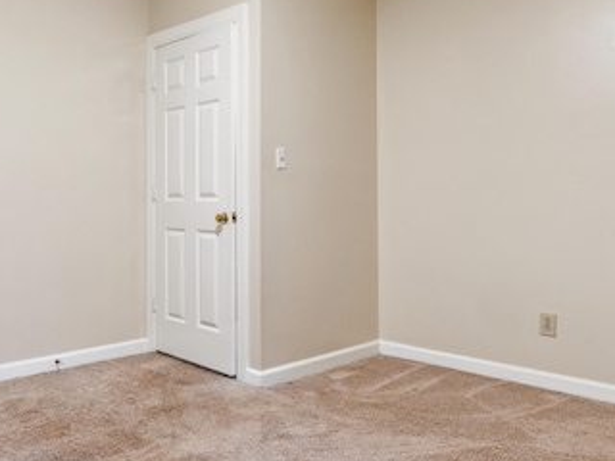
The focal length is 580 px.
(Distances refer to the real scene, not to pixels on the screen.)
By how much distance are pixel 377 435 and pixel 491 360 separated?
1278 millimetres

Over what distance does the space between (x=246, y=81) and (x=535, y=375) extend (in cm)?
222

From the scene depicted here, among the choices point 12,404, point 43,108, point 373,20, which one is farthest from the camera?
point 373,20

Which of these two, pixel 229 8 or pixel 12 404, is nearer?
pixel 12 404

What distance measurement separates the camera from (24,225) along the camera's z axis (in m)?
3.06

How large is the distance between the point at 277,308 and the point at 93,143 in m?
1.50

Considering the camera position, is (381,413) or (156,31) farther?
(156,31)

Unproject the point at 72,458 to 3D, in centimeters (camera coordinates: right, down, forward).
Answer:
(-90, 87, 214)

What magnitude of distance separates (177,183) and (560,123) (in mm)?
2124

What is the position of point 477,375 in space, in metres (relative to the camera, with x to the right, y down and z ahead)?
(0.92, 0.81, 3.64)

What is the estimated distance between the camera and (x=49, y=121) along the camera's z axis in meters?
3.15

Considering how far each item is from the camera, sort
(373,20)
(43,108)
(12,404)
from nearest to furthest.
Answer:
(12,404) < (43,108) < (373,20)

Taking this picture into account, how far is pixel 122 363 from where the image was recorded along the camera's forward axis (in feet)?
11.2

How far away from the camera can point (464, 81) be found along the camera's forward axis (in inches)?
145

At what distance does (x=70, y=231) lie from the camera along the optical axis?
10.8 ft

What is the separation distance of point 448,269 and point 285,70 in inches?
61.7

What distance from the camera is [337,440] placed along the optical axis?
8.22 feet

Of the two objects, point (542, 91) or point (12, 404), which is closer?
point (12, 404)

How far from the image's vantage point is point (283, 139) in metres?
3.29

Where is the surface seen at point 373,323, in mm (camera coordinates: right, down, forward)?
(397, 604, 4043)

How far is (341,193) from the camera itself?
3.73m

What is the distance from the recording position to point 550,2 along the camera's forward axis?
3354 mm

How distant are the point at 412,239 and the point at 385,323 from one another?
596mm
